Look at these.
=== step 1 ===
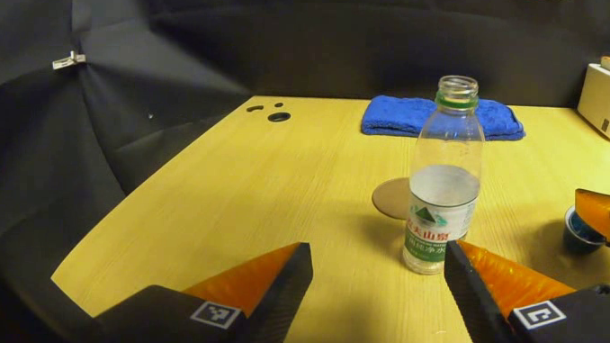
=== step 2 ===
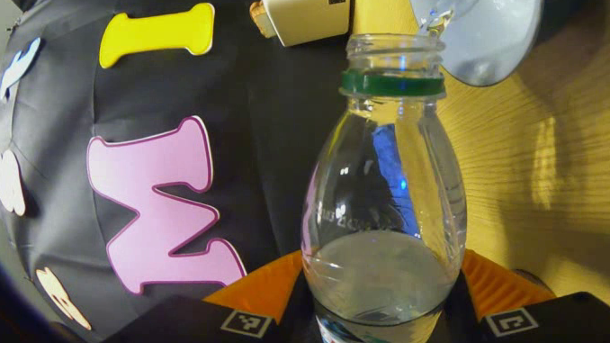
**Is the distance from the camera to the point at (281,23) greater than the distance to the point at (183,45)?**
No.

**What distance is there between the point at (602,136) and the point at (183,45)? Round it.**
That's roughly 71cm.

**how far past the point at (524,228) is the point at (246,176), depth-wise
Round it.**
Roughly 35cm farther from the camera.

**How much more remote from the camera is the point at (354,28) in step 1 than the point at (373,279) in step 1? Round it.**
23cm, approximately.

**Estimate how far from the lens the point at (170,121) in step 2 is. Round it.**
Depth: 53cm.

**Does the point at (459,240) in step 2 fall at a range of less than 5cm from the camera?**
No.

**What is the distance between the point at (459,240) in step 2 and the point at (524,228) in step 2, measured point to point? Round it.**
Close to 12cm.

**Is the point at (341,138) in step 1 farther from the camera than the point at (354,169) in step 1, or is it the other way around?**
The point at (341,138) in step 1 sits farther back.

